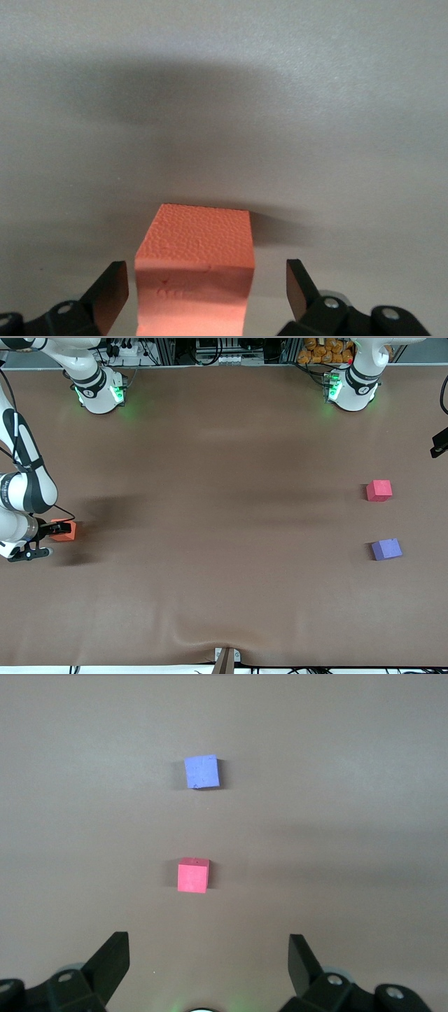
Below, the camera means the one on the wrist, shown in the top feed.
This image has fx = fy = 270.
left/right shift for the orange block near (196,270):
Left: 0.3 cm
